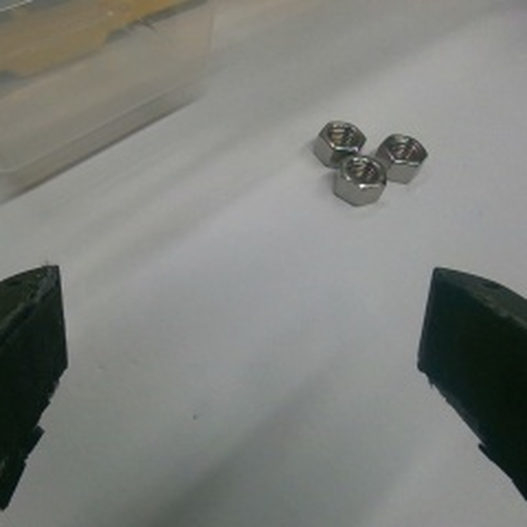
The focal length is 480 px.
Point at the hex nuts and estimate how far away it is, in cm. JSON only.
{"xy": [367, 163], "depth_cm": 22.5}
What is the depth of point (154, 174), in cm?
22.9
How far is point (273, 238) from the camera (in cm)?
21.1
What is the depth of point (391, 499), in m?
0.151
